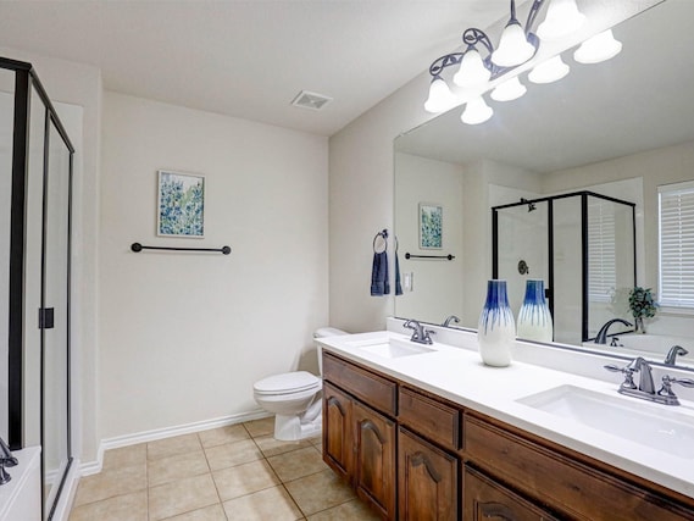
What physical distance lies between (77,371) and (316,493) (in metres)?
1.53

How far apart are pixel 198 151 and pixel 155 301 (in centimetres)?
112

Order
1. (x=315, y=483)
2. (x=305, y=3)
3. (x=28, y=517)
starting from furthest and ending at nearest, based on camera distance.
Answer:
1. (x=315, y=483)
2. (x=305, y=3)
3. (x=28, y=517)

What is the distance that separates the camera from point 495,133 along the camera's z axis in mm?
1843

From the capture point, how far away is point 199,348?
9.35 feet

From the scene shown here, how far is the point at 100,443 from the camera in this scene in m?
2.45

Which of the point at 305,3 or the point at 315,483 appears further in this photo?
the point at 315,483

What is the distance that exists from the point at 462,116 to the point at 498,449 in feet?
5.22

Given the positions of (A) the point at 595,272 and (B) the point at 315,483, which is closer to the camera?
(A) the point at 595,272

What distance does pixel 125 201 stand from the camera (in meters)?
2.62

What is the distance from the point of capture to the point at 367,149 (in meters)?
2.81

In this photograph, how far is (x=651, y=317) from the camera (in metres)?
1.27

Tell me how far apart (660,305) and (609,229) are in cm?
32

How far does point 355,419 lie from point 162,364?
161cm

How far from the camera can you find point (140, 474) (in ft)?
7.43

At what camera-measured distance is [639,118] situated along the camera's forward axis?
1309 mm

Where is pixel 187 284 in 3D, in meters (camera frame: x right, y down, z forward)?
(-1.15, 0.18, 2.81)

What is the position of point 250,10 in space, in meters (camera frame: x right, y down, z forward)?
(-0.44, -1.15, 1.77)

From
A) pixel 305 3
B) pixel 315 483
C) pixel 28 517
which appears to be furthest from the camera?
pixel 315 483

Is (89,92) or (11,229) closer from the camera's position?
(11,229)

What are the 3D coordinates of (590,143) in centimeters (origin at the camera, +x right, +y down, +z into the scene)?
(95, -46, 146)

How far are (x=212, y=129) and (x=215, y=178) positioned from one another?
369mm

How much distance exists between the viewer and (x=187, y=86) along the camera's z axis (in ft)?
8.20
